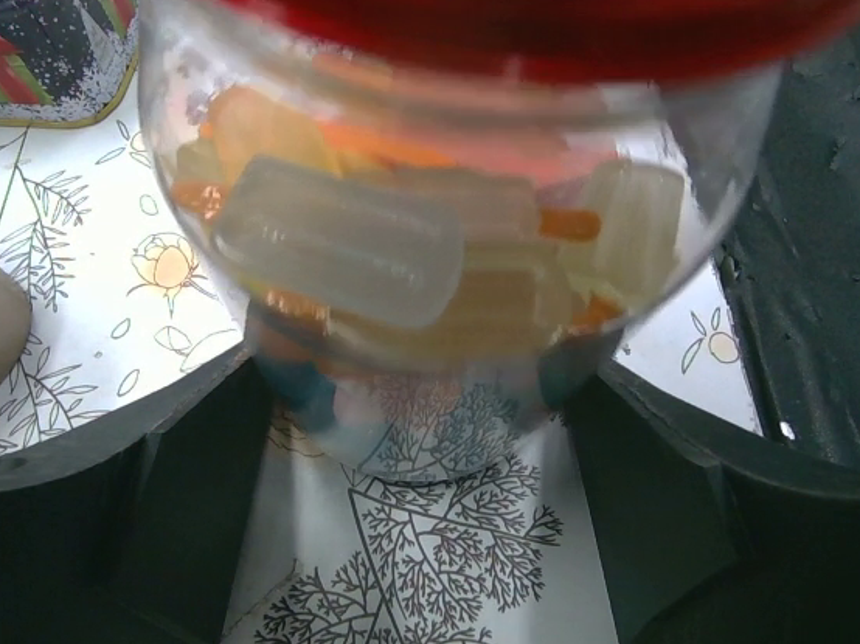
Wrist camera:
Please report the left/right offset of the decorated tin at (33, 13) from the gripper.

Left 10.1 cm.

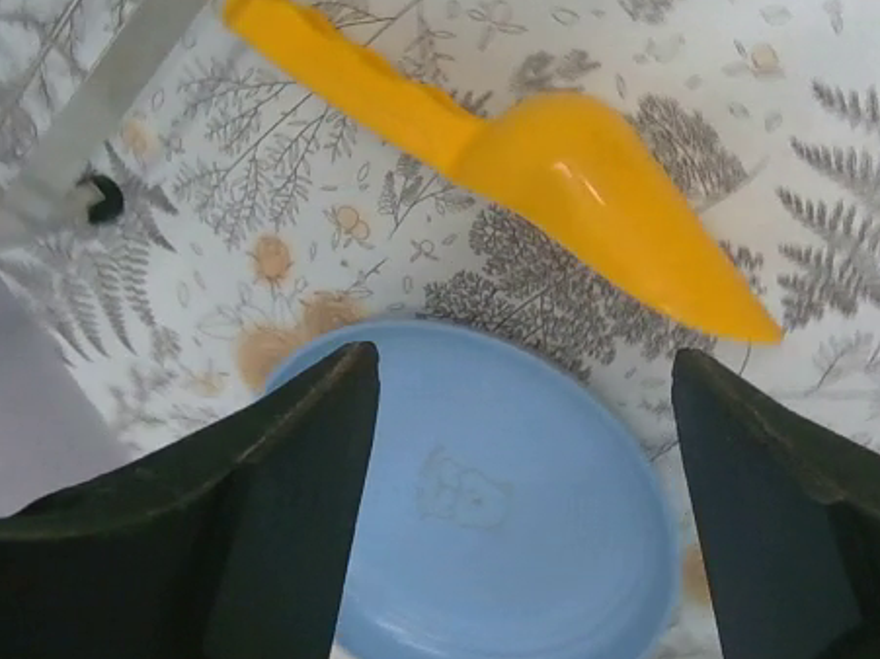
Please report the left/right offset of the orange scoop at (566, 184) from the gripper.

Right 1.2 cm.

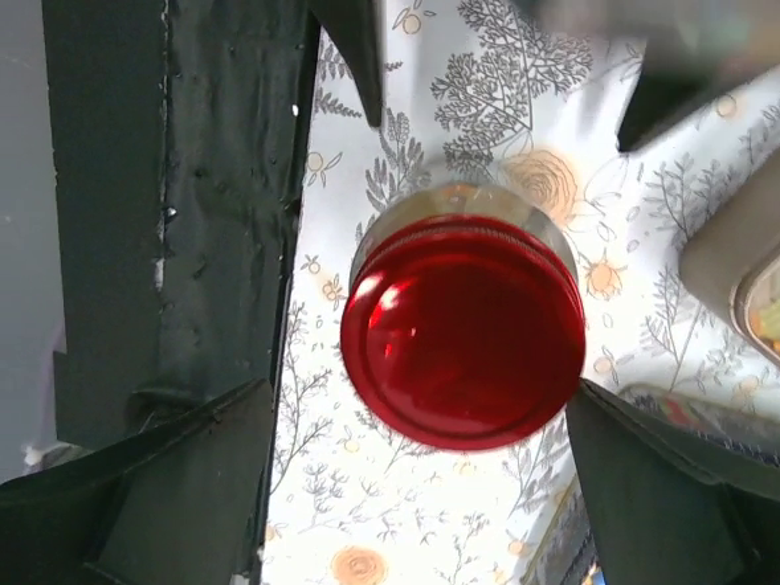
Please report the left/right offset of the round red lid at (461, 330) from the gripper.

Right 1.0 cm.

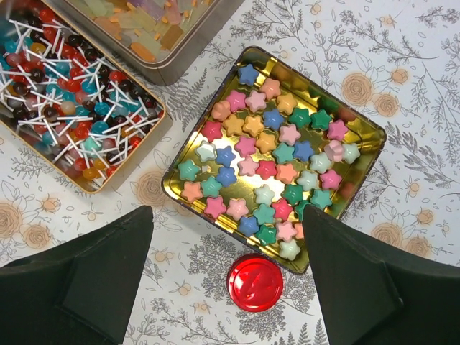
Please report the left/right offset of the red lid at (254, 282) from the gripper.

Right 2.9 cm.

